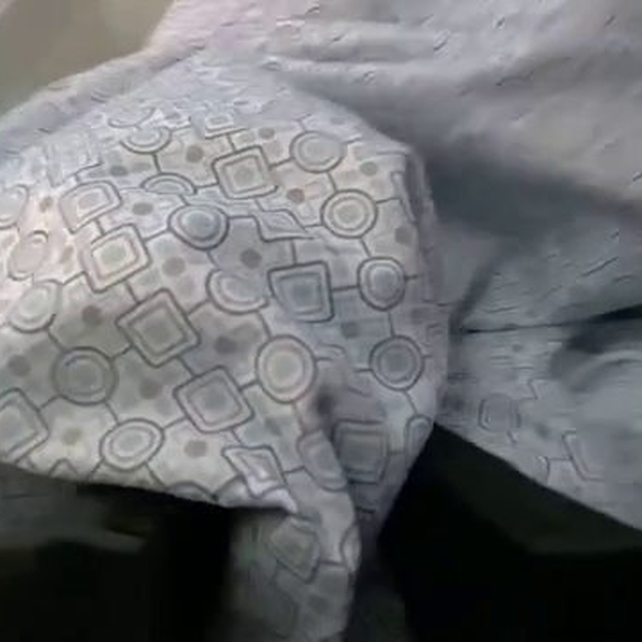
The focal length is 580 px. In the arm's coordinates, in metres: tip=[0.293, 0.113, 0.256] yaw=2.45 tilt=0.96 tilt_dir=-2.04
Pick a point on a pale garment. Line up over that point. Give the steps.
Pale garment: pixel (181, 305)
Spot straight below the gripper: (292, 426)
Error right in the picture ≈ -0.002 m
Error up in the picture ≈ -0.003 m
Picture right, in the arm's axes = (cos(yaw), sin(yaw)) = (cos(2.45), sin(2.45)) = (-0.770, 0.638)
Picture up, in the arm's axes = (-sin(yaw), cos(yaw)) = (-0.638, -0.770)
Move = error right × picture right + error up × picture up = -0.002 × (-0.770, 0.638) + (-0.003) × (-0.638, -0.770) = (0.003, 0.001) m
Goal = tip + move = (0.293, 0.113) + (0.003, 0.001) = (0.296, 0.114) m
Length of the move = √(0.003² + 0.001²) = 0.003 m
Lined up before the move (within 0.02 m)? 0.003 < 0.02, so yes
